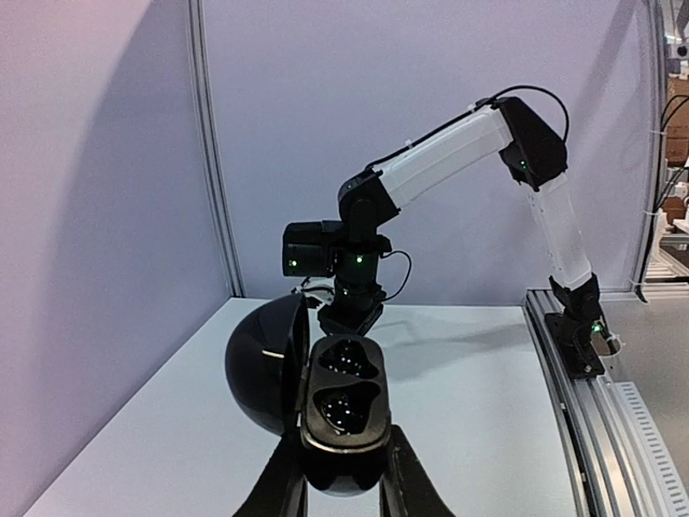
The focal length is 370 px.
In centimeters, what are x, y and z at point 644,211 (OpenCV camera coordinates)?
(69.3, -9.5, 63.8)

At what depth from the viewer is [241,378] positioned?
86 millimetres

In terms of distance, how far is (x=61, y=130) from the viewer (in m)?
0.427

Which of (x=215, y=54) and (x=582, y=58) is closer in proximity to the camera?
(x=582, y=58)

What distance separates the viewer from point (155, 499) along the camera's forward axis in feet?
1.192

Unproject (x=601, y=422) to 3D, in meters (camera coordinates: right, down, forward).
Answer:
(0.377, 0.247, 0.401)

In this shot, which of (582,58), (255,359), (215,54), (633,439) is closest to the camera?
(255,359)

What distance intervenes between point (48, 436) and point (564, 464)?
2.377 ft

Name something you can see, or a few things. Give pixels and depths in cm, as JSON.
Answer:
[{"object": "black charging case", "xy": [345, 415], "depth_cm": 7.8}]

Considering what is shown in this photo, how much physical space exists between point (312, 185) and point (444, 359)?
1.527 feet

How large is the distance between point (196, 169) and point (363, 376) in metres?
0.814

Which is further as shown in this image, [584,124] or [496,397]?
[584,124]

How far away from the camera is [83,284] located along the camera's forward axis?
486 mm

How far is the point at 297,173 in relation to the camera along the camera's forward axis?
0.813 meters

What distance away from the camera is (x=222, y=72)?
0.761m

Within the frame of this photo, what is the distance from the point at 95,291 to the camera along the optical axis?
510 millimetres

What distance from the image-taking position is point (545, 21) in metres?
0.561

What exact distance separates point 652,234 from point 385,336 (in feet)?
2.210
